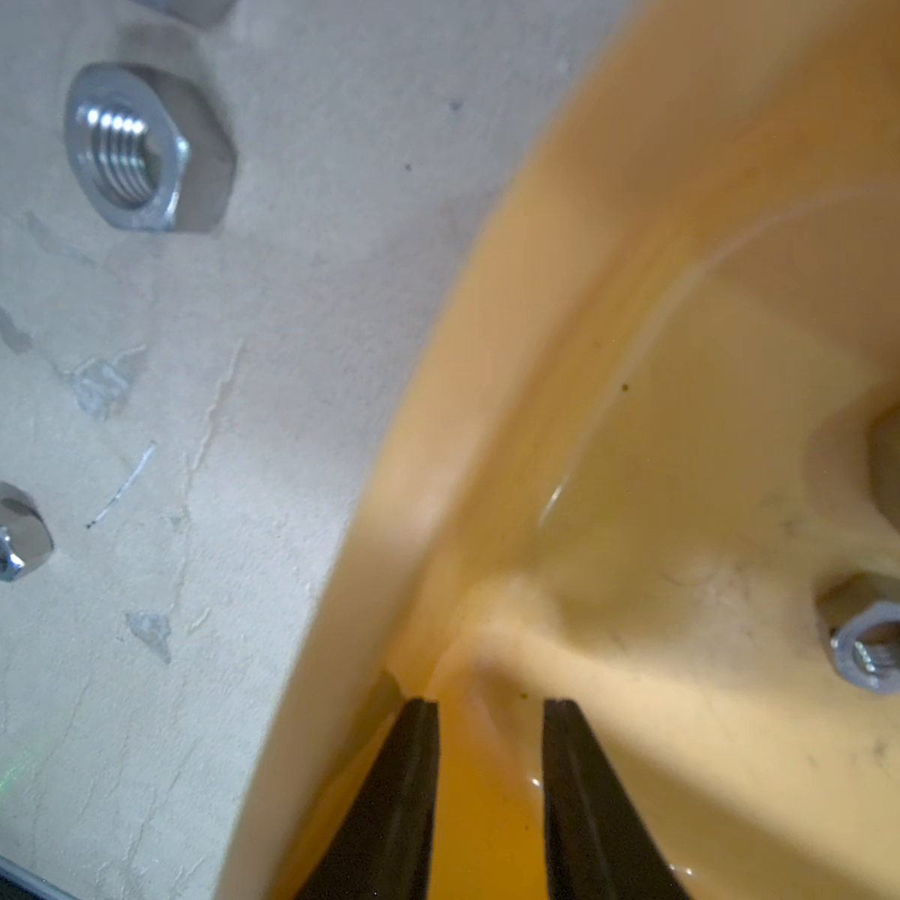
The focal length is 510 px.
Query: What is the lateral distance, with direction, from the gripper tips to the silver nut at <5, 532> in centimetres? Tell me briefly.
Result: Estimate: 13.5 centimetres to the left.
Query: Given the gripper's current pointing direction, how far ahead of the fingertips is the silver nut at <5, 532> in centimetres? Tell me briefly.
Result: Approximately 5.1 centimetres.
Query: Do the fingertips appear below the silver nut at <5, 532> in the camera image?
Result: Yes.
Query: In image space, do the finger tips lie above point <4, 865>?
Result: Yes.
